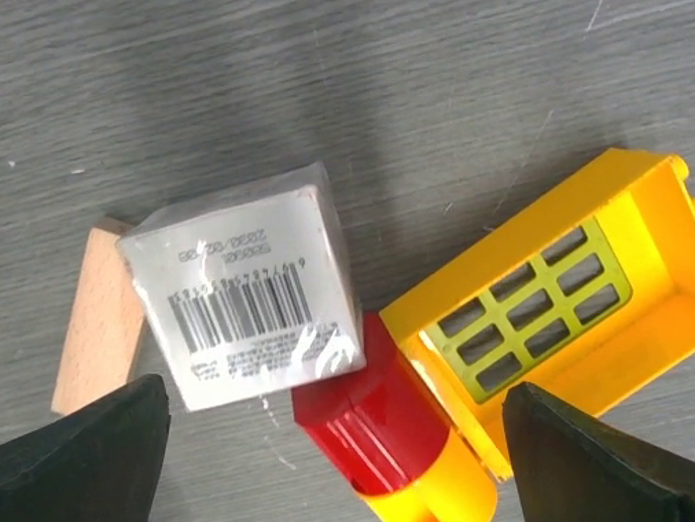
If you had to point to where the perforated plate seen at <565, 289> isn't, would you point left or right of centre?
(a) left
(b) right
(a) left

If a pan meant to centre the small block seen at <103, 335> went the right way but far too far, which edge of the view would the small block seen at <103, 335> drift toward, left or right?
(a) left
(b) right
(b) right

